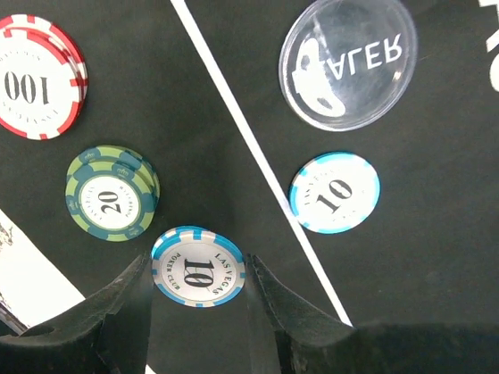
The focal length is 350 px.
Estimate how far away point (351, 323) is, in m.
0.201
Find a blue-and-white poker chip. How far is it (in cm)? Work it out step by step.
Location: (335, 191)
Edge pixels: (291, 207), (377, 178)
Apparent size = √((377 − 291)² + (207 − 178)²) = 91 px
Actual size ≈ 4.0 cm
Distance from the camera = focal length × actual size / apparent size = 350 × 4.0 / 91 = 15.4 cm
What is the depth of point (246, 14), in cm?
12.7
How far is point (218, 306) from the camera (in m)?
0.198
